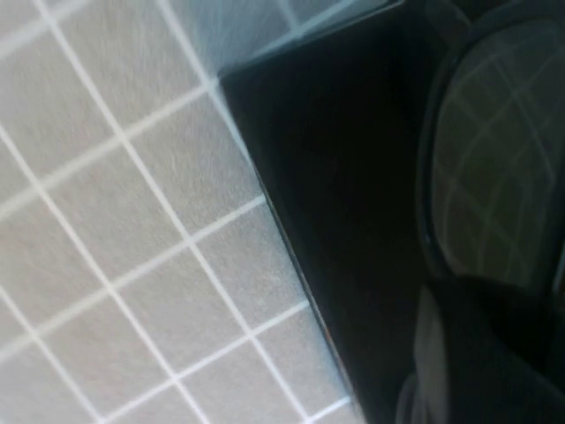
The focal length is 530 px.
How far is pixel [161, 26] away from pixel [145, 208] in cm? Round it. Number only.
7
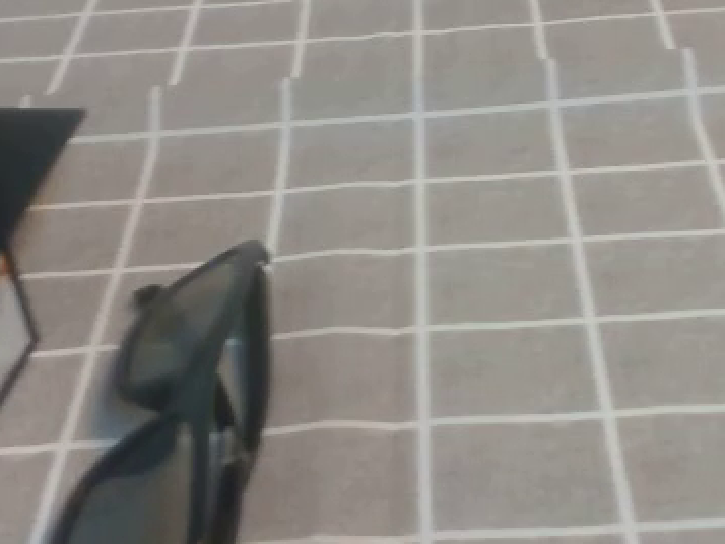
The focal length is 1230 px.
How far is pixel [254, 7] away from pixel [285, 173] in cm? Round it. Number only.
14
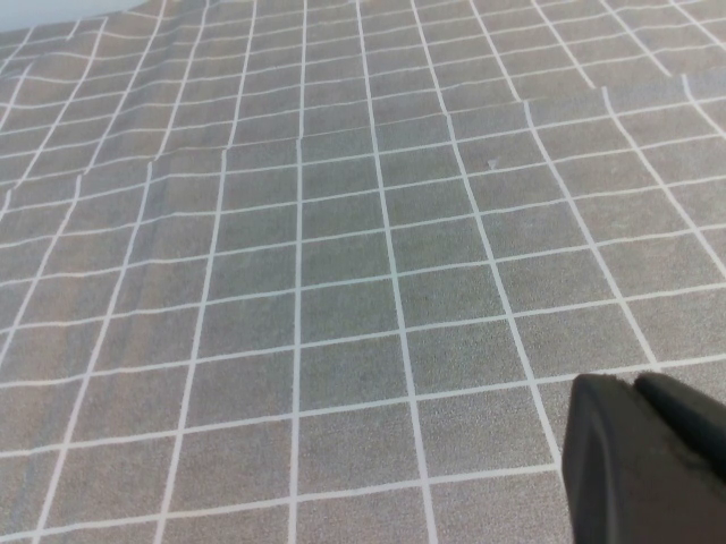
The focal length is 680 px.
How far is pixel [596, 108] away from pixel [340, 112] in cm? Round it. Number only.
16
